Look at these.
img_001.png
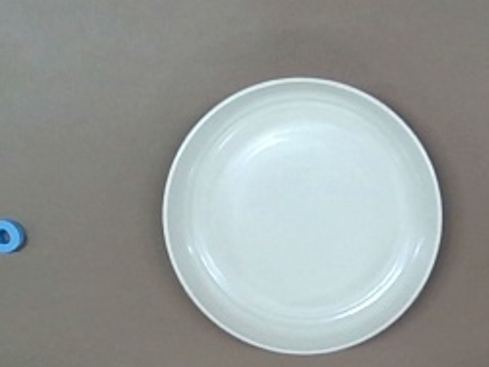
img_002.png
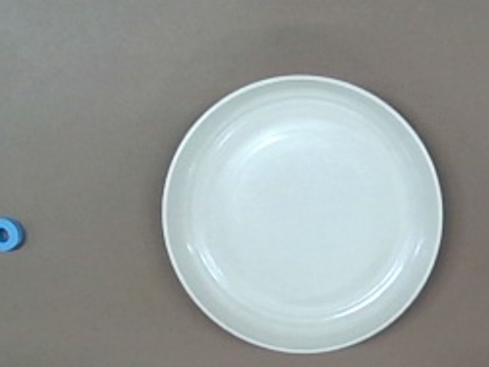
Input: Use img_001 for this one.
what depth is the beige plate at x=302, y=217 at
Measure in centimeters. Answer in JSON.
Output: {"answer_cm": 55.5}
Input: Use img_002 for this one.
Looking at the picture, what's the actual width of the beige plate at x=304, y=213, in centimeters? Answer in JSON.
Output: {"answer_cm": 20.2}
